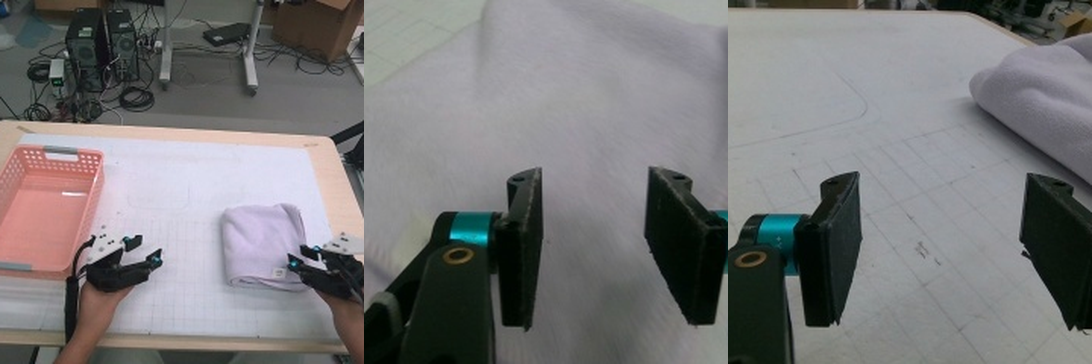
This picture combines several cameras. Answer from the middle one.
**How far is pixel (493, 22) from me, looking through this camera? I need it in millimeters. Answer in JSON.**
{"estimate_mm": 262}

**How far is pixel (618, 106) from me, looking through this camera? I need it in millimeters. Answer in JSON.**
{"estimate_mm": 206}

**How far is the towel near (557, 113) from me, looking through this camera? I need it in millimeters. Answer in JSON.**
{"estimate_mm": 205}

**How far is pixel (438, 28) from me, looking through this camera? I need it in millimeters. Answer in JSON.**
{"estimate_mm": 262}

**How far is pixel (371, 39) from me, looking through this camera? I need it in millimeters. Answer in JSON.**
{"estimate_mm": 258}

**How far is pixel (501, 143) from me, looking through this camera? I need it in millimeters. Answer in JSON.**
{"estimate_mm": 194}

